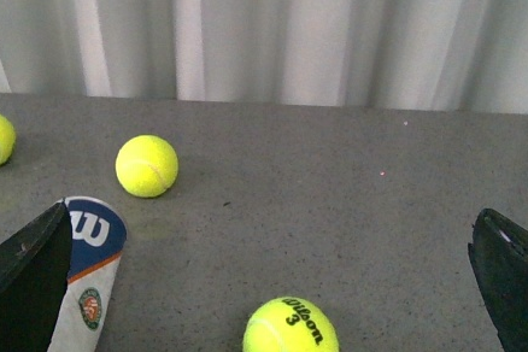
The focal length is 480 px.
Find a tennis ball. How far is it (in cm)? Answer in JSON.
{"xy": [291, 345], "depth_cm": 31.4}
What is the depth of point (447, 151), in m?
0.623
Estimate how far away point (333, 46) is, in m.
0.677
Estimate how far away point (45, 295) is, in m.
0.088
